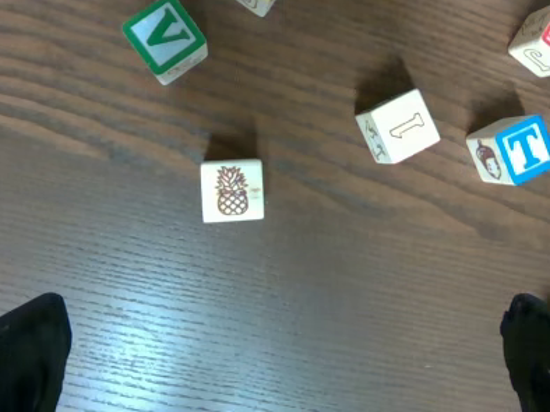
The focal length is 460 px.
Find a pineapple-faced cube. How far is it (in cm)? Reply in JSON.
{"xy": [231, 176], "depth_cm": 22.3}
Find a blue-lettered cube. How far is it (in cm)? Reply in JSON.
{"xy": [510, 147], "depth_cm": 24.5}
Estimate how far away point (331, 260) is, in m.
0.263
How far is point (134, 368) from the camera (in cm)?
24.8
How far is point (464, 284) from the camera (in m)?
0.275
